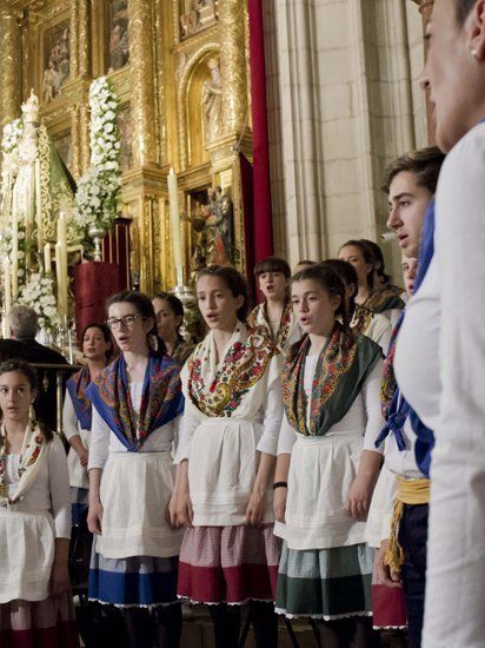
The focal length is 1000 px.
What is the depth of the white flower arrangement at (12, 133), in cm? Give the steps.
Edges: (14, 118), (8, 154)
Real size ~ 35.6 cm
Apparent size = sqrt((14 - 8)**2 + (154 - 118)**2) = 36 px
Depth = focal length * real size / apparent size = 1000 * 35.6 / 36 = 988.9 cm
